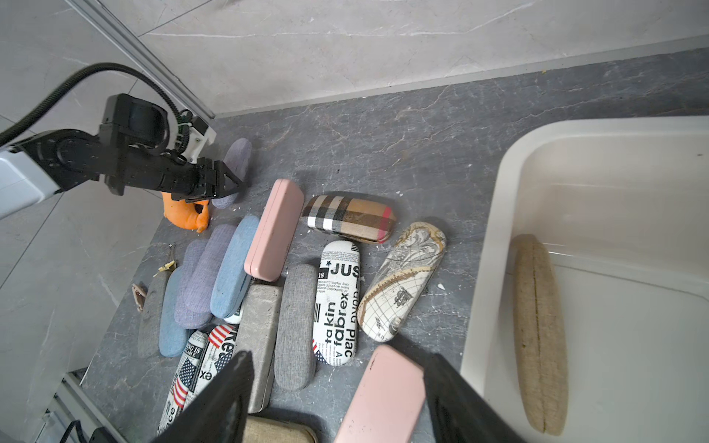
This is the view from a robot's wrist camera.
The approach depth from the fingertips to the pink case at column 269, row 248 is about 27 cm.
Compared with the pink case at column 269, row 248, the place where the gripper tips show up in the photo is lower.
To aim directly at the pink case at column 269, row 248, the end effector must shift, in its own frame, down.
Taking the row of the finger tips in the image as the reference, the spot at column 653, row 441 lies below it.
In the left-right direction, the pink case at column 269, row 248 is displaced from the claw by 12 cm left.
